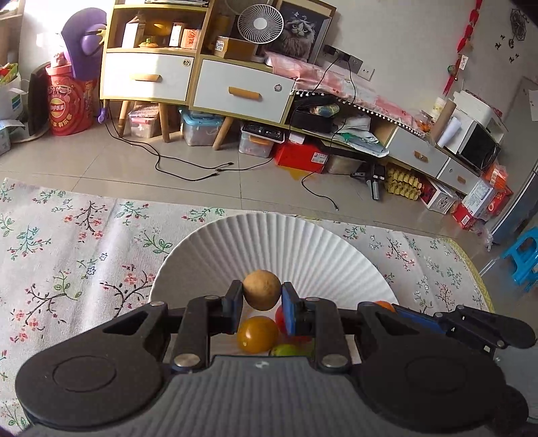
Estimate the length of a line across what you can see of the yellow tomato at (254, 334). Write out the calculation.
Physical size ≈ 3.0 cm
Edge pixels: (236, 336), (279, 332)
Size in pixels = √((279 − 236)² + (336 − 332)²) = 43 px
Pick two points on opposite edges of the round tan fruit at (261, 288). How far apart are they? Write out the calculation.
Physical size ≈ 2.4 cm
Edge pixels: (259, 269), (265, 311)
Size in pixels = √((265 − 259)² + (311 − 269)²) = 42 px
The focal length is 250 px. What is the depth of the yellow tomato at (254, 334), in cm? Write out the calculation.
Distance = focal length × physical size ÷ size in pixels = 250 × 3.0 ÷ 43 = 17.4 cm
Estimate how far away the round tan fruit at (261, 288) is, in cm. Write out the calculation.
Distance = focal length × physical size ÷ size in pixels = 250 × 2.4 ÷ 42 = 14.3 cm
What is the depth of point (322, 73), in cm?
86.2
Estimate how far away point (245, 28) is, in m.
0.758
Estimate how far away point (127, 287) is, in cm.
18.1
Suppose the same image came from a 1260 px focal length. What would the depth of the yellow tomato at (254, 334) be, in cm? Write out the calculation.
Distance = focal length × physical size ÷ size in pixels = 1260 × 3.0 ÷ 43 = 87.9 cm
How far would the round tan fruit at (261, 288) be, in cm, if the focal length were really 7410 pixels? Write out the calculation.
Distance = focal length × physical size ÷ size in pixels = 7410 × 2.4 ÷ 42 = 423.4 cm
